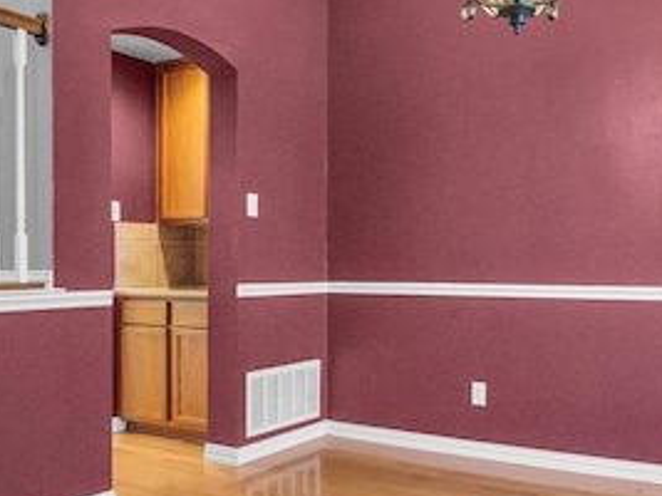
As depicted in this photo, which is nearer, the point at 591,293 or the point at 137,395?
the point at 591,293

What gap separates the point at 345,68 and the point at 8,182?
1.90 meters

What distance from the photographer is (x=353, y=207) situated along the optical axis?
4.33 meters

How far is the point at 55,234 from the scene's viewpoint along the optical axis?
3049mm

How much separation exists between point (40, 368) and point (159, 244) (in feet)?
7.21

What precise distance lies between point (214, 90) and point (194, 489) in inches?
74.8

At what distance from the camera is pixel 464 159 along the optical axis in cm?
395

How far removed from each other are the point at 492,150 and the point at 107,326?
198 centimetres

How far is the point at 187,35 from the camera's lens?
3642 mm

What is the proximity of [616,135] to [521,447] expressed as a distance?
61.5 inches

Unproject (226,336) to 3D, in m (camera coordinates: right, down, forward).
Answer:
(-0.49, 0.43, 3.87)

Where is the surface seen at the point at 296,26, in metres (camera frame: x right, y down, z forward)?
(-0.17, -1.17, 4.25)

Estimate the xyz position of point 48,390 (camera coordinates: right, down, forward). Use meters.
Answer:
(-1.02, 0.53, 2.98)

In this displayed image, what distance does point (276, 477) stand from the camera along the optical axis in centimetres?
357

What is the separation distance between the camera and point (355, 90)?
14.2ft

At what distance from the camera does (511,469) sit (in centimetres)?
361

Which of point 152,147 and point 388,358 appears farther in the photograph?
point 152,147

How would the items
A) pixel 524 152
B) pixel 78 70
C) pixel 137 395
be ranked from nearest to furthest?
pixel 78 70 → pixel 524 152 → pixel 137 395

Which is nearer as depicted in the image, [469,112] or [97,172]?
[97,172]

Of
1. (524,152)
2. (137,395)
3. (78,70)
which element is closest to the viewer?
(78,70)

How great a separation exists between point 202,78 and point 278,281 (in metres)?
1.64

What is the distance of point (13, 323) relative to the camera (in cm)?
287

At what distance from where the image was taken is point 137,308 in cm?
451
